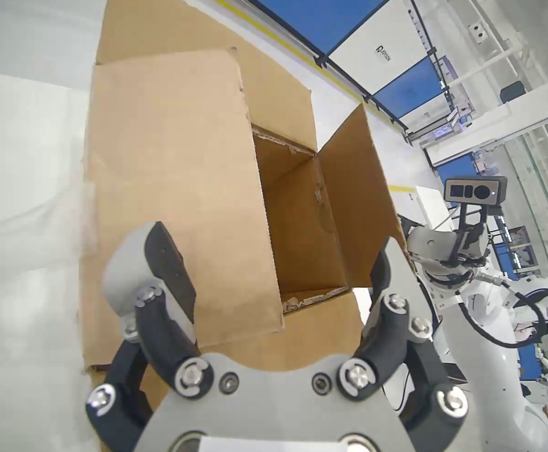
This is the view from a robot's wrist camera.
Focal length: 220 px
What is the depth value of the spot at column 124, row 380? 0.071 m
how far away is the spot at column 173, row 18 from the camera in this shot 0.226 m
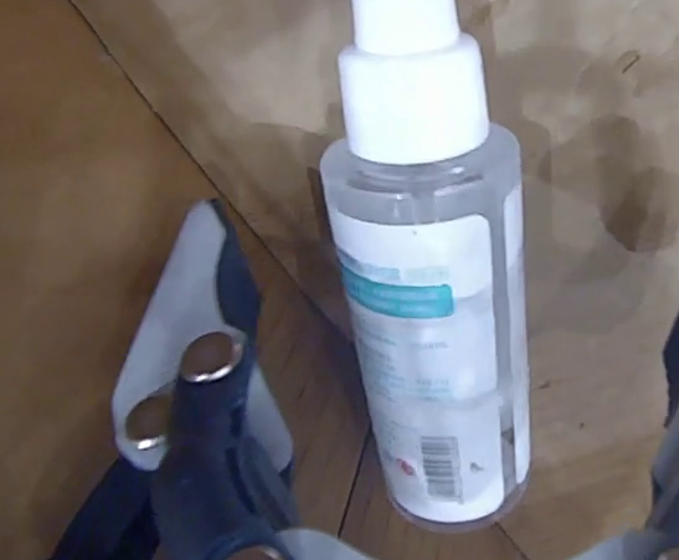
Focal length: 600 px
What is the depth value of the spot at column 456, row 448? 0.139 m
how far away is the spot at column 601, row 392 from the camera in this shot 0.171 m
